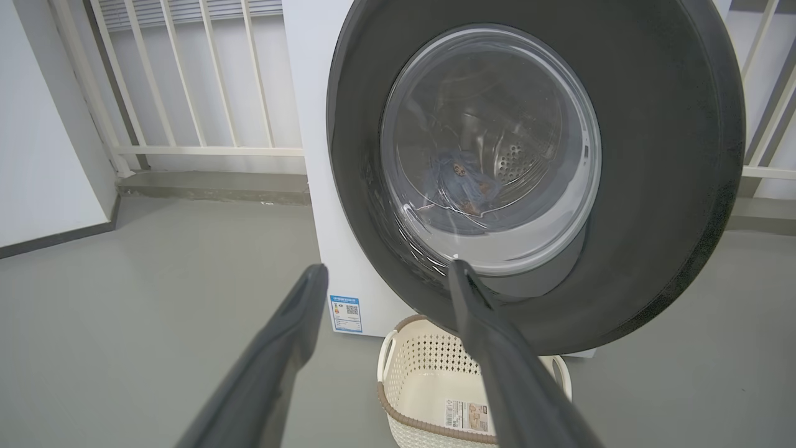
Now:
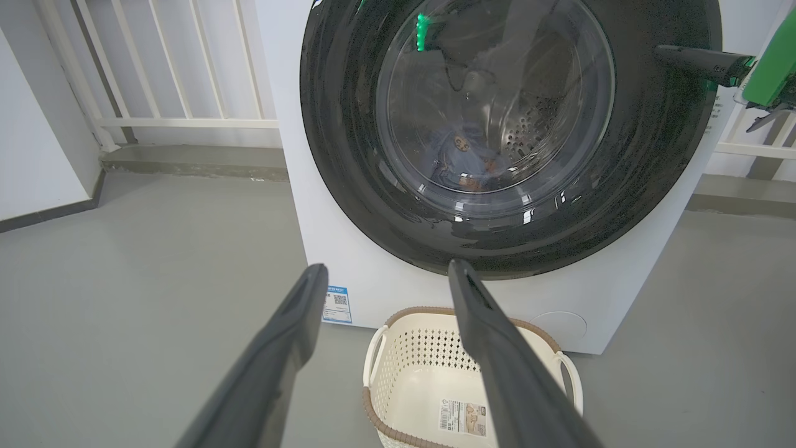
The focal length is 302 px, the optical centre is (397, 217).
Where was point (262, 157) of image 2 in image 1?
[270, 182]
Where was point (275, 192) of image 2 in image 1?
[285, 215]
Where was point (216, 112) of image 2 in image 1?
[229, 141]
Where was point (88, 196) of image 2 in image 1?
[107, 219]
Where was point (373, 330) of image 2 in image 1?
[383, 337]
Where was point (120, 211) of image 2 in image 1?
[137, 234]
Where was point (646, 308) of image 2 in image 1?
hidden
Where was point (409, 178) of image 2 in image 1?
[412, 201]
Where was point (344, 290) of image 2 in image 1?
[356, 300]
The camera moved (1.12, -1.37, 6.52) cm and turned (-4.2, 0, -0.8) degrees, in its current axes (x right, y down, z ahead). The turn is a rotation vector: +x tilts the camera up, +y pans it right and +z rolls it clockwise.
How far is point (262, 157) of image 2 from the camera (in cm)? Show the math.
In image 1: (270, 182)
Lens distortion: small
Corrected for the turn = (270, 182) rotated by (4.2, 0, 0.8) degrees = (269, 158)
Disparity in x = 269 - 262 = 7 px, too small to triangulate
Estimated depth ≈ 131.9 cm
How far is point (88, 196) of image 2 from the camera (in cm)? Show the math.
In image 1: (107, 219)
Lens distortion: too large to triangulate
Estimated depth ≈ 115.8 cm
